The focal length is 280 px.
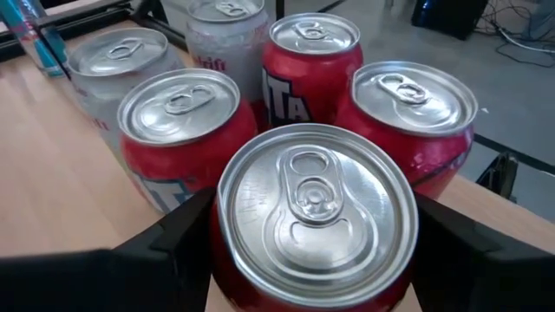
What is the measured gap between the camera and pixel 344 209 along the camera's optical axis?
76 millimetres

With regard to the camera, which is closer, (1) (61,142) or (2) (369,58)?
(1) (61,142)

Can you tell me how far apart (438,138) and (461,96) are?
2.6 centimetres

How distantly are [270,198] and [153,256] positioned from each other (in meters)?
0.032

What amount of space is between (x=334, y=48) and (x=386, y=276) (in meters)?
0.130

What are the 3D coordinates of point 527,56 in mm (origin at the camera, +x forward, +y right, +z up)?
(1915, 1718, 682)

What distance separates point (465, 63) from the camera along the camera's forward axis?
187.6 centimetres

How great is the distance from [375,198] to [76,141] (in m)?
0.389

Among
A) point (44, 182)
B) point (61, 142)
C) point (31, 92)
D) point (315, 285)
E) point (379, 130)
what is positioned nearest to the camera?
point (315, 285)

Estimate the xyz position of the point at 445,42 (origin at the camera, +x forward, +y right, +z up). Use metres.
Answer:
(2.065, 1.243, 0.839)

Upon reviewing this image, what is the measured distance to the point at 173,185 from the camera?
0.127 m

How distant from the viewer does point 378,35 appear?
2.172 m

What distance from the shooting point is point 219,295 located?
0.229 m

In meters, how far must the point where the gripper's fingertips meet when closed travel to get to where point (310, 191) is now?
0.032

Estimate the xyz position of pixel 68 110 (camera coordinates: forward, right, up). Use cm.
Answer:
(38.9, -29.3, 6.4)

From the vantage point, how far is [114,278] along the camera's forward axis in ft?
0.152

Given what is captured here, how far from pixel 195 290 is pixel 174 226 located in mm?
22

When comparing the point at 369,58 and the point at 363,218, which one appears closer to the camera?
the point at 363,218

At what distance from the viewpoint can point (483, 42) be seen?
80.78 inches

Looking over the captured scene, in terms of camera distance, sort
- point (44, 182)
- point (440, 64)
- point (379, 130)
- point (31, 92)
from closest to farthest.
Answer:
point (379, 130), point (44, 182), point (31, 92), point (440, 64)

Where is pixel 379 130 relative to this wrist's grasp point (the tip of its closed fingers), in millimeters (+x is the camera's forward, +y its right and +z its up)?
(11, 33, 29)

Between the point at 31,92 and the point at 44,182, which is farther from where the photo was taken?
the point at 31,92

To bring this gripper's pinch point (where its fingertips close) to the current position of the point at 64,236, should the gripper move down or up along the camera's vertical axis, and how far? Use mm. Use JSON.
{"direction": "down", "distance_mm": 58}

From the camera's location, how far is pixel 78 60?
158 millimetres

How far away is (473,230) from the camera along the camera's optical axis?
0.071 meters

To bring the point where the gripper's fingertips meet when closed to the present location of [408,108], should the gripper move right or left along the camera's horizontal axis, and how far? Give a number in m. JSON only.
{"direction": "right", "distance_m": 0.046}

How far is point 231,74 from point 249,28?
3.3 centimetres
